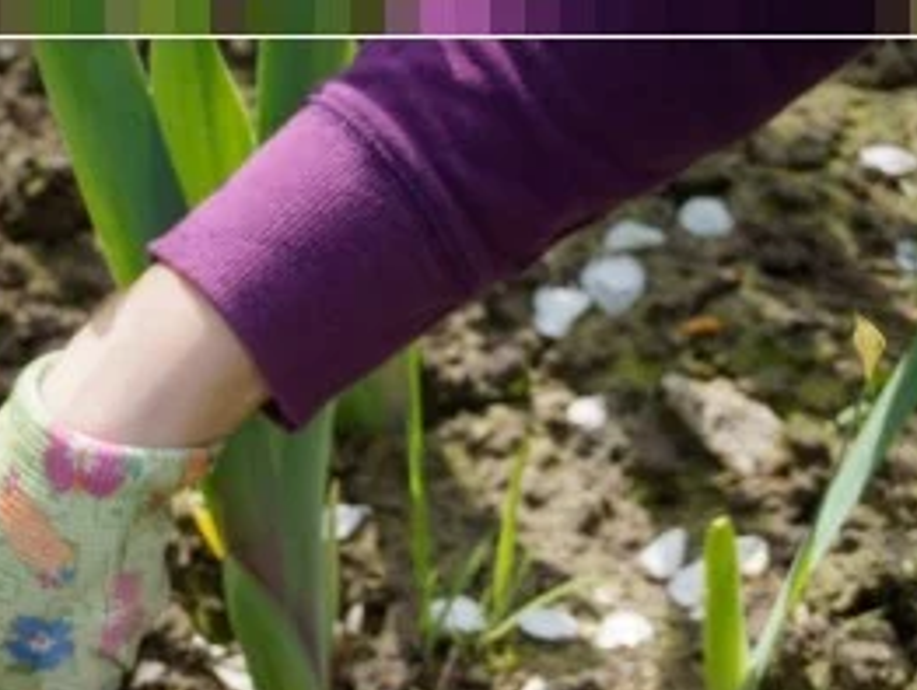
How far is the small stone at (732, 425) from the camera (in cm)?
114.8
